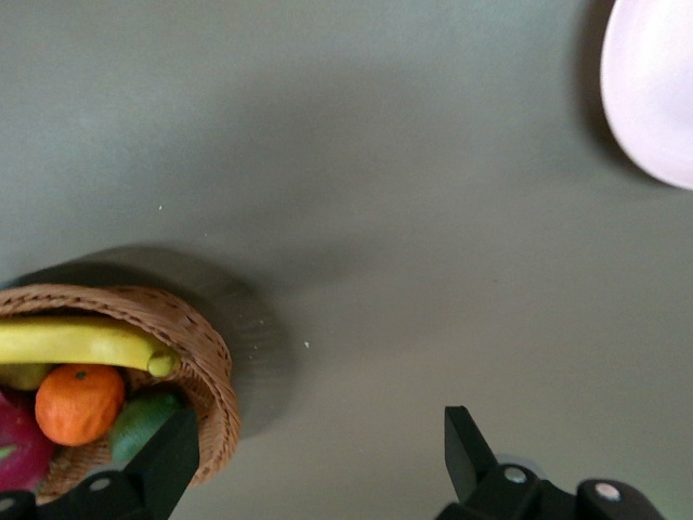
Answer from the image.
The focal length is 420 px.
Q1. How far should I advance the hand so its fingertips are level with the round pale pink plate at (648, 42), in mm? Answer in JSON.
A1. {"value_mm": 110}

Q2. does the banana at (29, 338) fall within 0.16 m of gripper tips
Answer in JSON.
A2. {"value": false}

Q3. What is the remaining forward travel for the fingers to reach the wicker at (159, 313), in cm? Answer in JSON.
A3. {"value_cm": 16.8}

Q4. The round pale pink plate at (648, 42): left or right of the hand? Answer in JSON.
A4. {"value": "right"}

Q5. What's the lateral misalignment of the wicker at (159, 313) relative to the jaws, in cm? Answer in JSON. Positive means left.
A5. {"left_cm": 13.7}

